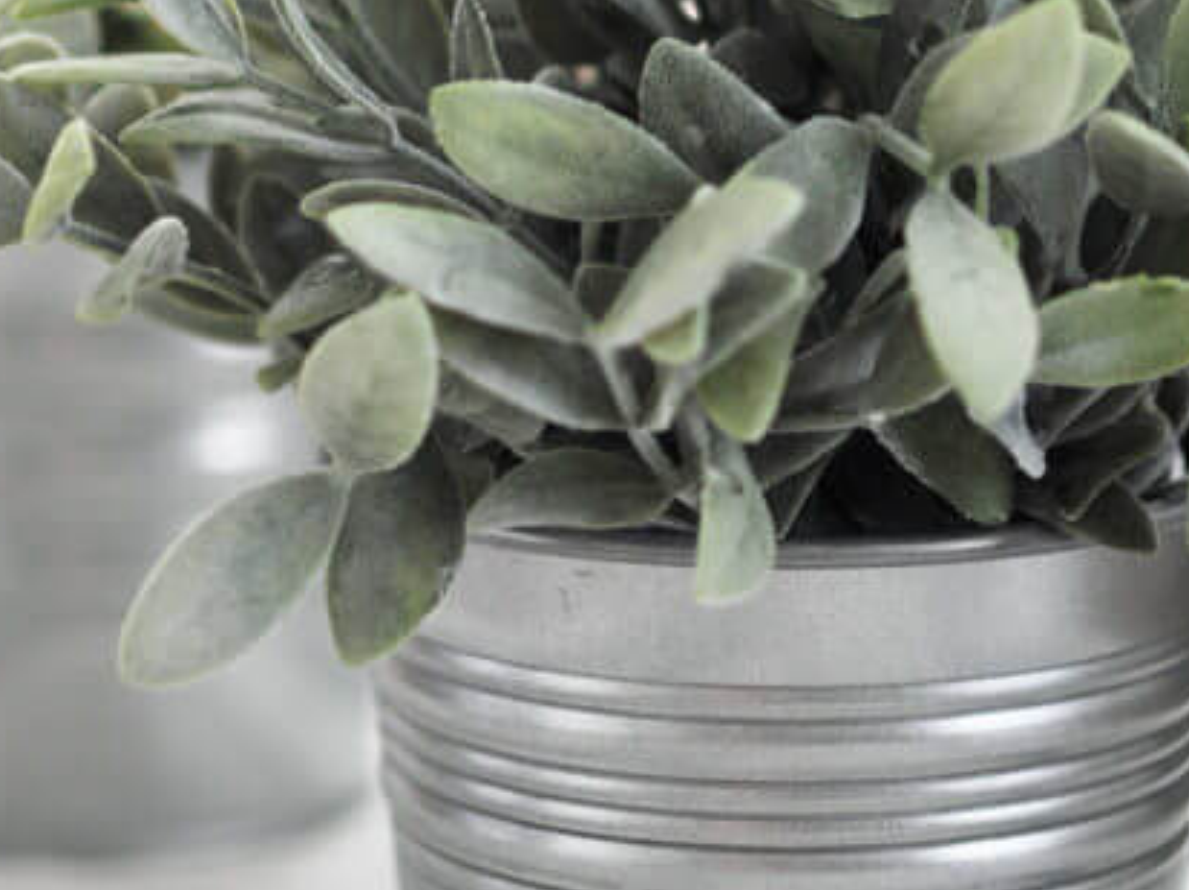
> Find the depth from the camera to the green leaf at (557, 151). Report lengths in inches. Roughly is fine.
26 inches.
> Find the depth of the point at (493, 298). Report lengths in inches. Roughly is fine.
26 inches.
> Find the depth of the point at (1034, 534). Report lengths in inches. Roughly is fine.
28 inches.
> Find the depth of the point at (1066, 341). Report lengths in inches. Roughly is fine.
26 inches.
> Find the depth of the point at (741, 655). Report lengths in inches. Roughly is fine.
28 inches.
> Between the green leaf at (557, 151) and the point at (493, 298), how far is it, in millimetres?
24 millimetres.
